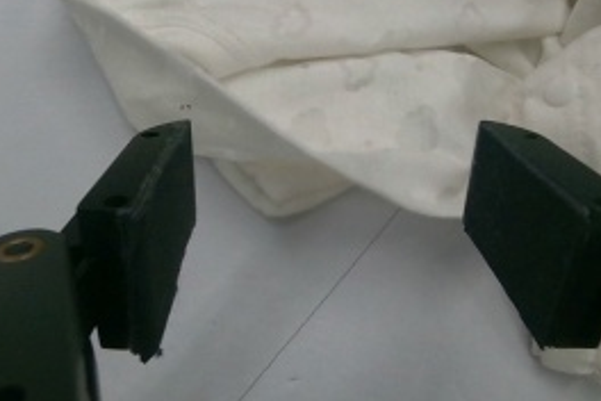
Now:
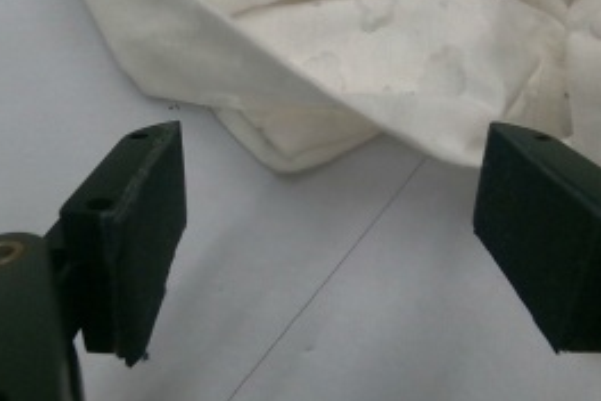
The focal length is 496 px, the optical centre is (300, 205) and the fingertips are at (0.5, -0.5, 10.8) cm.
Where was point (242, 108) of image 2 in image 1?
[236, 159]
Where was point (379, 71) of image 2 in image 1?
[360, 127]
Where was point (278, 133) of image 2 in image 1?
[269, 182]
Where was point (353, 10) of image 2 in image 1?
[338, 72]
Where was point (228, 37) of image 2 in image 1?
[222, 101]
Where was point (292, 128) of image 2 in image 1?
[280, 178]
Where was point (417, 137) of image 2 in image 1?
[390, 190]
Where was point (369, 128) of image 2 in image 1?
[346, 181]
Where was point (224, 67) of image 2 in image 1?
[219, 125]
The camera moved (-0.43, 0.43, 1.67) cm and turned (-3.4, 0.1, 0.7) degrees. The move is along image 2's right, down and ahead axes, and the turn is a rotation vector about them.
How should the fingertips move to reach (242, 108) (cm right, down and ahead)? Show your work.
Same point in image 1: (236, 159)
Lens distortion: small
Without the rotation = (236, 159) rotated by (3.4, -0.1, -0.7) degrees = (234, 130)
Shift in y = 130 - 108 = 22 px
Pixels from centre = 130 - 205 = -75 px
Depth = (focal length * move down - pixels from centre * move ahead) / shift = (496 * 0.43 - (-75) * 1.67) / 22 = (213.28 - (-125.25)) / 22 = 338.53 / 22 = 15.4 cm
Right of the camera = (x - centre x) * depth / focal length = (242 - 300) * 15.4 / 496 = -1.8 cm
Down from the camera = (y - centre y) * depth / focal length = (108 - 205) * 15.4 / 496 = -3.0 cm
From the fingertips = (right, down, depth) - fingertips = (-1.8, -3.0, 15.4) - (0.5, -0.5, 10.8) = (-2.3, -2.5, 4.6) cm
Is that point where the fingertips would close? no
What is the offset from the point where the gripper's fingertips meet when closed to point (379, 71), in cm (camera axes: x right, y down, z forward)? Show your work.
Same point in image 1: (360, 127)
Lens distortion: small
Without the rotation = (360, 127) rotated by (3.4, -0.1, -0.7) degrees = (359, 96)
Shift in y = 96 - 71 = 25 px
Pixels from centre = 96 - 205 = -109 px
Depth = (focal length * move down - pixels from centre * move ahead) / shift = (496 * 0.43 - (-109) * 1.67) / 25 = (213.28 - (-182.03)) / 25 = 395.31 / 25 = 15.8 cm
Right of the camera = (x - centre x) * depth / focal length = (379 - 300) * 15.8 / 496 = 2.5 cm
Down from the camera = (y - centre y) * depth / focal length = (71 - 205) * 15.8 / 496 = -4.3 cm
From the fingertips = (right, down, depth) - fingertips = (2.5, -4.3, 15.8) - (0.5, -0.5, 10.8) = (2.0, -3.8, 5.0) cm
Is that point where the fingertips would close? no
